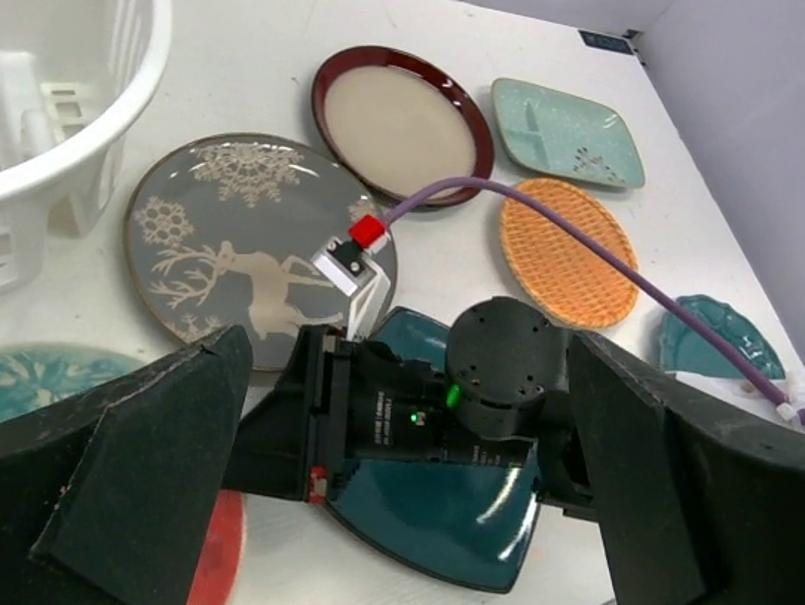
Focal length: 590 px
1. Teleop check — nudging the hand 110 mm forward, would it still be short of the dark-teal square plate at x=446, y=531? Reply YES or NO.
NO.
2. Is the target, the dark-teal square plate at x=446, y=531, left or right of where the fingers are?
Right.
